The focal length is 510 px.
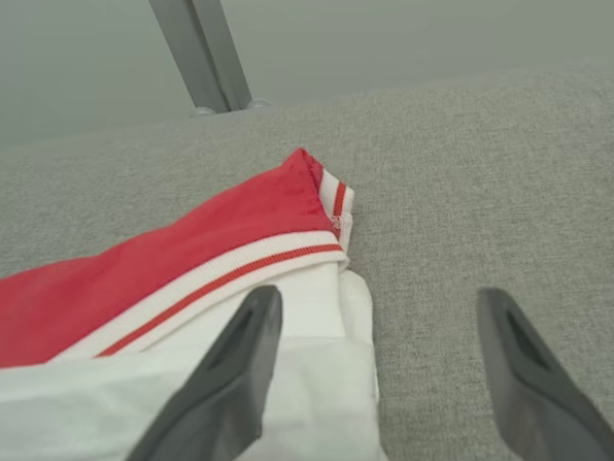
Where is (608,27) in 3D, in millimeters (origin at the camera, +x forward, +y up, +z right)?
(556, 232, 342)

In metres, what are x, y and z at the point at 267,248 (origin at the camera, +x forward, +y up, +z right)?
(0.186, -0.007, -0.014)

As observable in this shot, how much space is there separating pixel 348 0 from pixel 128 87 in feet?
0.946

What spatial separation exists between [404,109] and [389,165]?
6.6 cm

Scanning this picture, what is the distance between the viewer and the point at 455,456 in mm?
136

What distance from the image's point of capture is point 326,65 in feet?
2.033

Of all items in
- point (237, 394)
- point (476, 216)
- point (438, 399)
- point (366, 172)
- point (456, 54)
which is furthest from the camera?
point (456, 54)

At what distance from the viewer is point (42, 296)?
0.195 m

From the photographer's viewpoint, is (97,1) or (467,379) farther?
(97,1)

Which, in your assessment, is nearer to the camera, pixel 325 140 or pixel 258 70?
pixel 325 140

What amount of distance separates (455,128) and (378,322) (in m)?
0.137

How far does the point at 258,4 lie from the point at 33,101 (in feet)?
1.037

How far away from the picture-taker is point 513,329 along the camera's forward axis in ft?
0.293

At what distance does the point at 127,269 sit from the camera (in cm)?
19.1

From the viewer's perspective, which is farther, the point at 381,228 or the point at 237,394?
the point at 381,228

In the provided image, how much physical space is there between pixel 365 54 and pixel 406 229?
446 millimetres

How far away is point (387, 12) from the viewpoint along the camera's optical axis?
0.574 meters

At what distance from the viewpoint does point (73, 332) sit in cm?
17.5

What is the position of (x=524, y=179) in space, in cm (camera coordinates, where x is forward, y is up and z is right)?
(21.9, 2.2, 9.7)

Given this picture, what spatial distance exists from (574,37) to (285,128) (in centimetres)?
43.9

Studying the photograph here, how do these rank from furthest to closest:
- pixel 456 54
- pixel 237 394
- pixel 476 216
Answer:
pixel 456 54
pixel 476 216
pixel 237 394

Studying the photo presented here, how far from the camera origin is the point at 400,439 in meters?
0.143

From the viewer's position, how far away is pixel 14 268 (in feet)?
0.816
